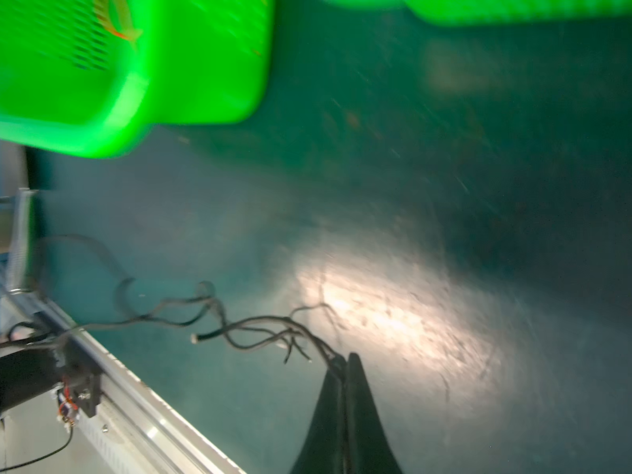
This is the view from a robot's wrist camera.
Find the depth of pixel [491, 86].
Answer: 12.5 centimetres.
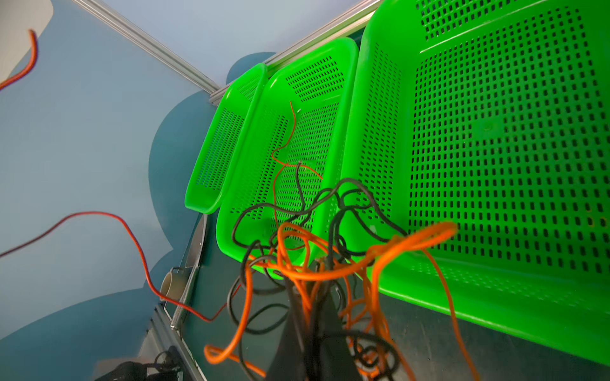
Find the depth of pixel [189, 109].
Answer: 79.4 centimetres.
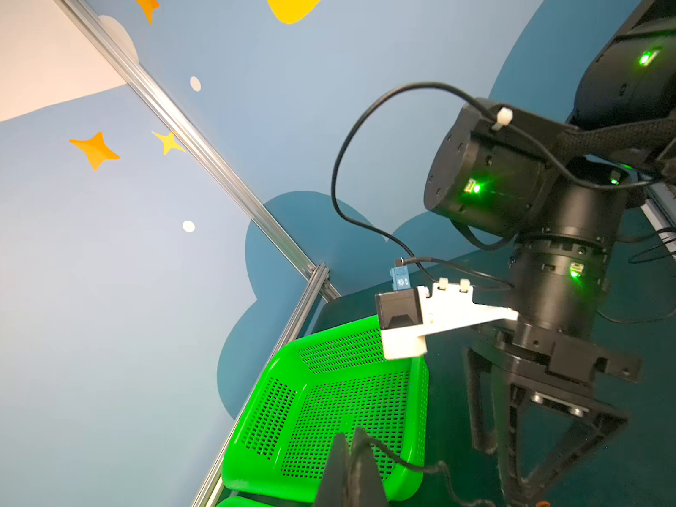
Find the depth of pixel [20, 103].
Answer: 50.4 centimetres.
